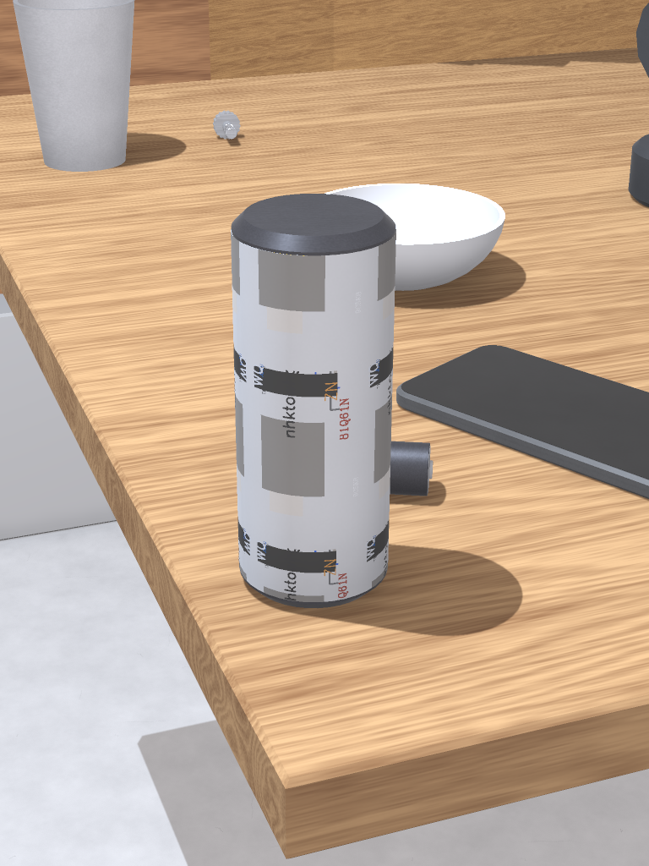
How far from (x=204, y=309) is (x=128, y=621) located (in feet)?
4.59

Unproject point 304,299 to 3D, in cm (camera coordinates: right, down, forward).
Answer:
(-0.6, -4.1, 46.4)

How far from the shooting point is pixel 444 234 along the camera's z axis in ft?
2.77

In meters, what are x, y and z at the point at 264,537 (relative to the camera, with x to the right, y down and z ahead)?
(-0.020, 0.035, 0.507)

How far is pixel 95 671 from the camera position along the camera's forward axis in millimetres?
2008

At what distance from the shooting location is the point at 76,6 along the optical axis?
102.1cm

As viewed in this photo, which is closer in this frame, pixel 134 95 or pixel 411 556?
pixel 411 556

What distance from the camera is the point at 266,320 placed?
18.55 inches

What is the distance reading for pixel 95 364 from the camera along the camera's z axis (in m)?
0.71

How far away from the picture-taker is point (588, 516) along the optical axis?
577 millimetres

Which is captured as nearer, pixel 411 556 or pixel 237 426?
pixel 237 426

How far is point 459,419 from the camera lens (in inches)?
25.29

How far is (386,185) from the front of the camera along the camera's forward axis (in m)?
0.85

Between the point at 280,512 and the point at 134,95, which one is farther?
the point at 134,95

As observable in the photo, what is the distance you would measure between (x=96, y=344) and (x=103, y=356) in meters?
0.02

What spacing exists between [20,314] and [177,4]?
1.93 metres

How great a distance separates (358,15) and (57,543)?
260.0 cm
